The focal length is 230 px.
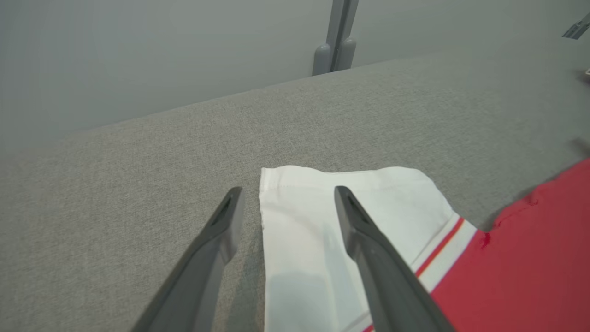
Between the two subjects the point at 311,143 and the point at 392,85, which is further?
the point at 392,85

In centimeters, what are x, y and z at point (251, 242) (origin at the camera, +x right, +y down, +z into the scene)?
(-3.0, 6.0, 16.6)

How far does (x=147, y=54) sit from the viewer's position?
0.385m

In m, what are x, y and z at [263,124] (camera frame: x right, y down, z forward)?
(-0.030, -0.037, 0.237)

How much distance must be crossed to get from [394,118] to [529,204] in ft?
0.462

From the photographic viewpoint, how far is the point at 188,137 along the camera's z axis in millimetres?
224

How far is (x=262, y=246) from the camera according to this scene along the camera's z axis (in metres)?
0.164

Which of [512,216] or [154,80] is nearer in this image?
[512,216]

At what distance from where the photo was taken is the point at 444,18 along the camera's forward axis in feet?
1.769

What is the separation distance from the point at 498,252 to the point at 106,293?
27.8cm

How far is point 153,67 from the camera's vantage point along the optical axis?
40.7cm

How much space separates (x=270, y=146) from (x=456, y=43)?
69.4 centimetres

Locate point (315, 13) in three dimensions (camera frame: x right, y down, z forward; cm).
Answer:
(4.3, -28.3, 43.4)

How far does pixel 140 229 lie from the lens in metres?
0.169

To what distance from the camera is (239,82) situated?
0.501 meters

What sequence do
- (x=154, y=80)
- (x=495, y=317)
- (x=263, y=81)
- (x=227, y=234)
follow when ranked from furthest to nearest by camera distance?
(x=263, y=81)
(x=154, y=80)
(x=495, y=317)
(x=227, y=234)

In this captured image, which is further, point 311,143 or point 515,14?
point 515,14

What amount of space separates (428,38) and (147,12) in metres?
0.628

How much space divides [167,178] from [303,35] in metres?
0.403

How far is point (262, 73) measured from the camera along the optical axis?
19.88 inches

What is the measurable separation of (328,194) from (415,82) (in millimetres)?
215

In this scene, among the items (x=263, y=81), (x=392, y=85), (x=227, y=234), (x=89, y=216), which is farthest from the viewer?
(x=263, y=81)

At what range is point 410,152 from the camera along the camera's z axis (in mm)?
219
